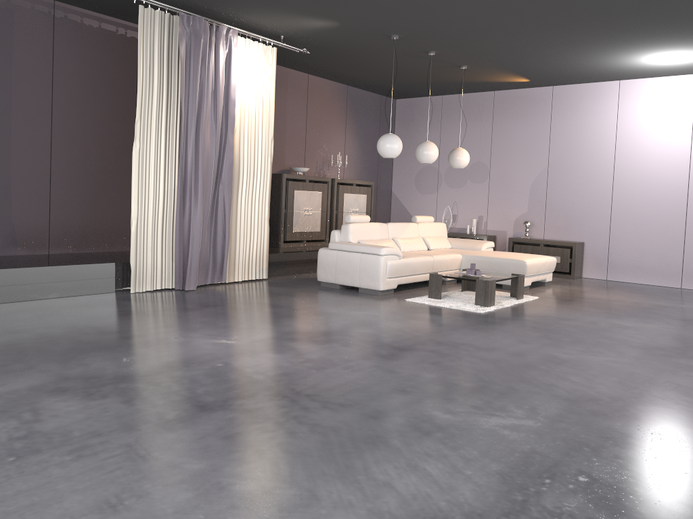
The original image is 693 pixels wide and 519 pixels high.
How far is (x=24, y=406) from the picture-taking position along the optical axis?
277cm

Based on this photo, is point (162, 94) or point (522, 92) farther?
point (522, 92)

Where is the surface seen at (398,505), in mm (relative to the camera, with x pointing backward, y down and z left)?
(-2017, 927, -176)

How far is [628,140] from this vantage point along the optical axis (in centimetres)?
886

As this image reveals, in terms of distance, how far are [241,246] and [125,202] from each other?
4.88 ft

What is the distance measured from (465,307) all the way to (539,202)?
437 cm

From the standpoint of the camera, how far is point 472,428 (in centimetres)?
275

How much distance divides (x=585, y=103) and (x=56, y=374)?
27.6 ft

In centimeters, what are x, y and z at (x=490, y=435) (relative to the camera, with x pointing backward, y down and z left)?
(-267, 92, -64)

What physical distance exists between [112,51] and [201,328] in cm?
398

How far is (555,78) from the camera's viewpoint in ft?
29.5

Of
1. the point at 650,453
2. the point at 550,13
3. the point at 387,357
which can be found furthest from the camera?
the point at 550,13

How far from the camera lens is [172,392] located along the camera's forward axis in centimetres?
306

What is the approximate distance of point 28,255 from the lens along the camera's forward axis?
6.31m

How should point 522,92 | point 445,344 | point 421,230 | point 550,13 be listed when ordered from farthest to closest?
point 522,92 → point 421,230 → point 550,13 → point 445,344

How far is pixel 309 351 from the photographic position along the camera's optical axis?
402 centimetres

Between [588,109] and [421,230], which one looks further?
[588,109]

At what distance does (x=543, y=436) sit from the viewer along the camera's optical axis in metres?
2.68

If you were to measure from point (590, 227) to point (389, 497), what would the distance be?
806 cm

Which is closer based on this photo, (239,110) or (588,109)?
(239,110)

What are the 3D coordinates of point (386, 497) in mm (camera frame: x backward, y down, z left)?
(-2069, 923, -139)

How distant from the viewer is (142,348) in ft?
12.8

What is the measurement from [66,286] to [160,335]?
188 centimetres
